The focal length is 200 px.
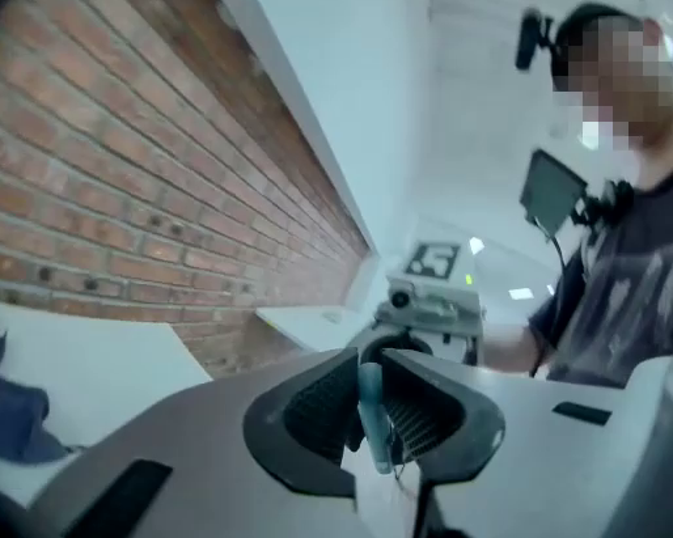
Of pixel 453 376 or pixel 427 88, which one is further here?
pixel 427 88

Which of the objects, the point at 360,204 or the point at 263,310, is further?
the point at 360,204

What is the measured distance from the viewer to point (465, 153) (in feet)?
6.32

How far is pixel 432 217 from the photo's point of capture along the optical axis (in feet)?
6.50

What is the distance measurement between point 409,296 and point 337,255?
123.6cm

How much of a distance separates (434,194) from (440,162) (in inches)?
19.23

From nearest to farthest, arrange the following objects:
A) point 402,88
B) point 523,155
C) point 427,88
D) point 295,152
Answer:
point 295,152 → point 402,88 → point 427,88 → point 523,155

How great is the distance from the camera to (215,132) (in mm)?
385

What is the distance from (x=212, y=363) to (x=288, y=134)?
34.56 inches

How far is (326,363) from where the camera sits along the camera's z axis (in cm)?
9.2

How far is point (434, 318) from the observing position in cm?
14.6

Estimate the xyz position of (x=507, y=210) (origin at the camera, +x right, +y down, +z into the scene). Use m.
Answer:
(1.974, -0.673, 1.730)

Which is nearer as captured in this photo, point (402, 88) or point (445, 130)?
point (402, 88)

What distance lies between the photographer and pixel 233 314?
2.355 feet

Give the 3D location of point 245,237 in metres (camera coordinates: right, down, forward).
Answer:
(-0.302, -0.100, 0.630)

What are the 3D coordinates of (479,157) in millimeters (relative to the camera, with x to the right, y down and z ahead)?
(1781, -1410, 1871)

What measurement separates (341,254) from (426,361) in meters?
1.37

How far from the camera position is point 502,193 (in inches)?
69.33

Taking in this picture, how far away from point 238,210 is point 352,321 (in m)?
1.16

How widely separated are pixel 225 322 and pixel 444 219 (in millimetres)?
2168

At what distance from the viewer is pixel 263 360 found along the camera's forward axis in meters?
1.04

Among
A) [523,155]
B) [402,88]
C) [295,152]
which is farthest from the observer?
[523,155]

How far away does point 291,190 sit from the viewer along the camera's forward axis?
2.362 feet
